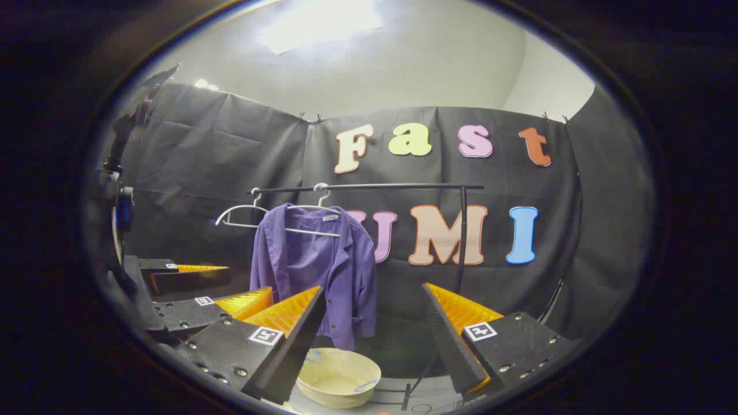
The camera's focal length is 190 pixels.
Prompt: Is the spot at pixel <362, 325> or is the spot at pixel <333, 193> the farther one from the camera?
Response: the spot at pixel <333, 193>

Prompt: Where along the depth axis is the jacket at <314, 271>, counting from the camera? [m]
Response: 0.622 m

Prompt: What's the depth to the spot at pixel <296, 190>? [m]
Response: 0.695 m

